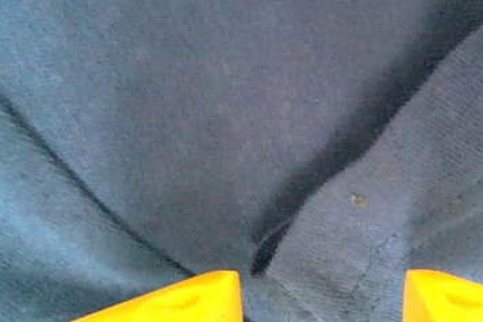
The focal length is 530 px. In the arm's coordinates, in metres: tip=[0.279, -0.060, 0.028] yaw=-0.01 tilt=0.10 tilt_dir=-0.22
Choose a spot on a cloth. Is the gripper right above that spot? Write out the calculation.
Cloth: pixel (213, 11)
Spot straight below the gripper: (315, 247)
Offset right in the picture ≈ -0.015 m
Offset up in the picture ≈ 0.049 m
Picture right, in the arm's axes = (cos(yaw), sin(yaw)) = (cos(-0.01), sin(-0.01)) = (1.000, -0.010)
Picture up, in the arm's axes = (-sin(yaw), cos(yaw)) = (0.010, 1.000)
Move = offset right × picture right + offset up × picture up = -0.015 × (1.000, -0.010) + 0.049 × (0.010, 1.000) = (-0.015, 0.049) m
New position = tip + move = (0.279, -0.060) + (-0.015, 0.049) = (0.264, -0.011) m
Length of the move = √((-0.015)² + 0.049²) = 0.051 m
Lined up (within 0.02 m)? 0.051 ≥ 0.02, so no
